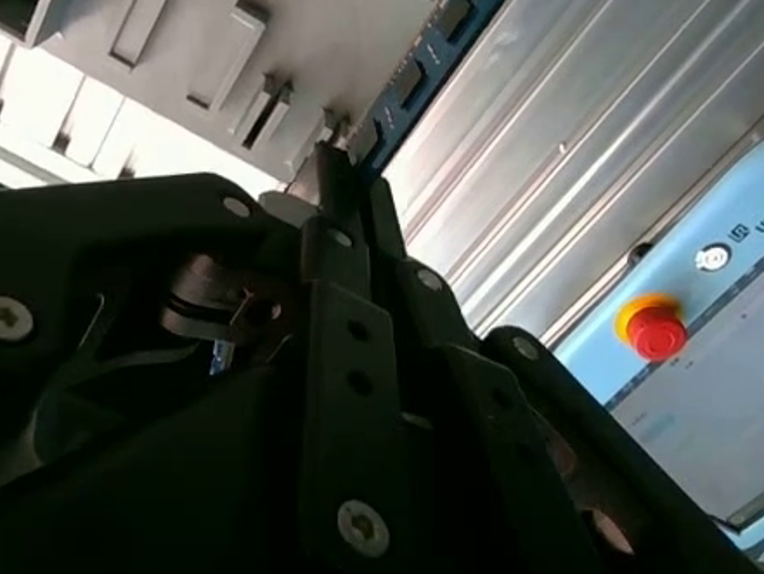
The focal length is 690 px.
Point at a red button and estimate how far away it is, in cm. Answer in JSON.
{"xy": [655, 330], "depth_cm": 36.8}
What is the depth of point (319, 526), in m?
0.07
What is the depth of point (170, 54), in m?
0.35
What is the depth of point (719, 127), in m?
0.36
